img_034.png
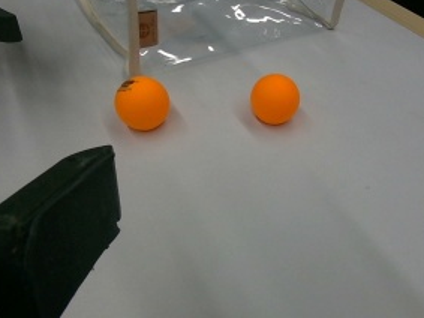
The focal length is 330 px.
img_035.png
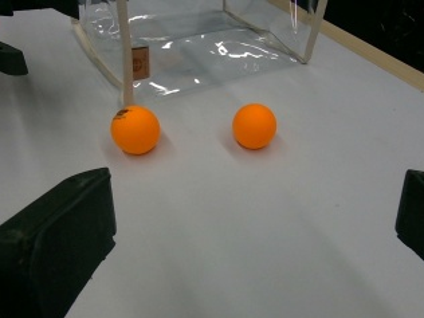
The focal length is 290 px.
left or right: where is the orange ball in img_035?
Left.

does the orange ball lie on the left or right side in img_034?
Left.

